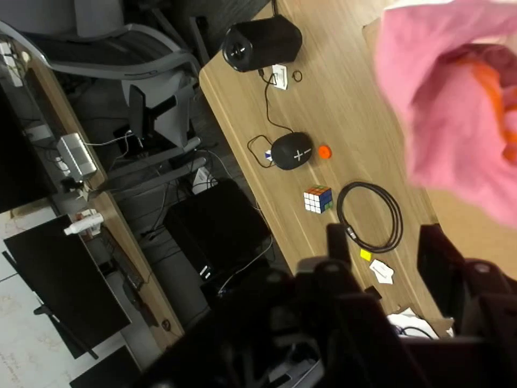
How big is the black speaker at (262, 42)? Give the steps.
Physical size: about 20.1 cm
Endpoints: (222, 51), (301, 35)
Size in pixels = sqrt((301 - 222)^2 + (51 - 35)^2) = 81 px
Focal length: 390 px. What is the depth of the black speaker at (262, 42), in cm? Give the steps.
Distance from the camera = focal length * physical size / size in pixels = 390 * 20.1 / 81 = 96.8 cm
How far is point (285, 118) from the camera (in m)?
1.159
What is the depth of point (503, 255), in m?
0.585
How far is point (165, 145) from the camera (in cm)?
296.9
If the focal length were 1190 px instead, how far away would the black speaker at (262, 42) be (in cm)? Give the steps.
Distance from the camera = focal length * physical size / size in pixels = 1190 * 20.1 / 81 = 295.3 cm
